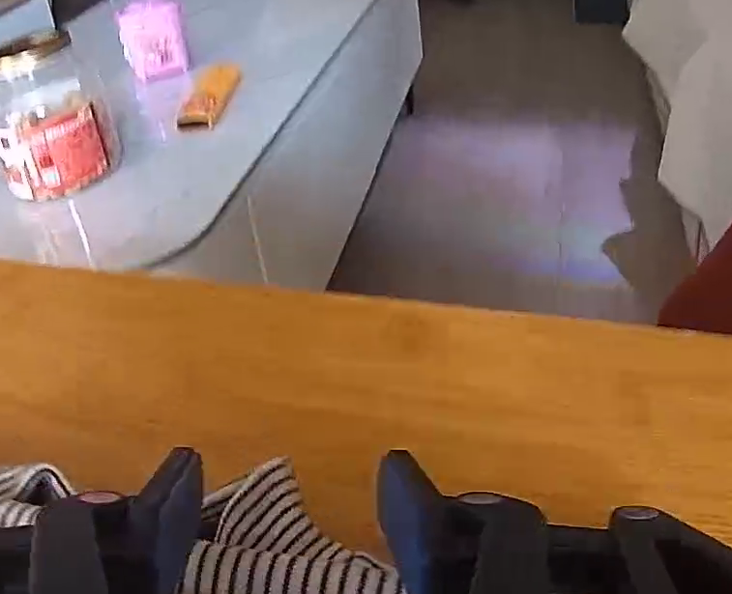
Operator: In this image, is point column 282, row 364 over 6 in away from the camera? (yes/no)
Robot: yes
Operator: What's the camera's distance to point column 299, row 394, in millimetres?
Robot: 240 mm
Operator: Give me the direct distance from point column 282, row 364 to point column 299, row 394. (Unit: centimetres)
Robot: 1.7 cm
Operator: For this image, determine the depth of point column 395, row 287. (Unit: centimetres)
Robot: 113.3 cm
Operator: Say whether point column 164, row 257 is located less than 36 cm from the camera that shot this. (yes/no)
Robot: no
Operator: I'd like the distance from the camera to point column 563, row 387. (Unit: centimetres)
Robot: 23.0 cm
